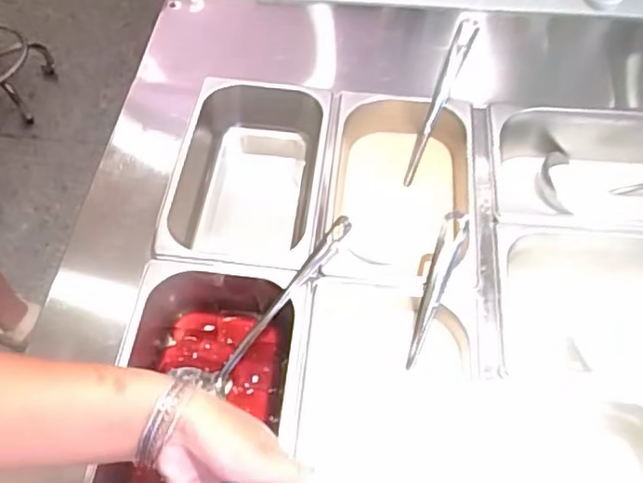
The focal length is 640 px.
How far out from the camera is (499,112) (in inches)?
26.64

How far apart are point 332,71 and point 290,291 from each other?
30.0cm

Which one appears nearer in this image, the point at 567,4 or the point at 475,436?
the point at 475,436

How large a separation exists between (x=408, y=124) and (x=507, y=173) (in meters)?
0.128

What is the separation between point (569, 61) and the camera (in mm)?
764

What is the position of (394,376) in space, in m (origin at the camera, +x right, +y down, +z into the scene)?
(0.065, 0.121, 0.573)

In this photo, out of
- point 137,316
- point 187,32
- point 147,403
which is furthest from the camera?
point 187,32

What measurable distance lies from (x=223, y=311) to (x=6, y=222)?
44.69 inches

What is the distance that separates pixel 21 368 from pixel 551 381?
1.370ft

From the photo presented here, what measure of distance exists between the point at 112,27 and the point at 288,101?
1.305 meters

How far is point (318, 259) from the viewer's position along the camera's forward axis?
58.9 centimetres

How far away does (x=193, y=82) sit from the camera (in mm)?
753

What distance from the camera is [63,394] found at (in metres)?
0.379

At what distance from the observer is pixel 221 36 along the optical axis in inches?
32.19

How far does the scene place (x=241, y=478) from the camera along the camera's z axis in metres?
0.406

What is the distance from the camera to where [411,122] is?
72.5cm

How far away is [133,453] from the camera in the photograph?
0.404m

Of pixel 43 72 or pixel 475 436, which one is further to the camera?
pixel 43 72

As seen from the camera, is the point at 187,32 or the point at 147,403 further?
the point at 187,32

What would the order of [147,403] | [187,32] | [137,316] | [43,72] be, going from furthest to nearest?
[43,72], [187,32], [137,316], [147,403]

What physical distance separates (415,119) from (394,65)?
77mm

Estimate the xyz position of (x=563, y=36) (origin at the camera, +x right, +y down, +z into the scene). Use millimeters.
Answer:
(282, -239, 750)

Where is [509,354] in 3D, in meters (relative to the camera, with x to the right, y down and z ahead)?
(0.168, 0.101, 0.574)
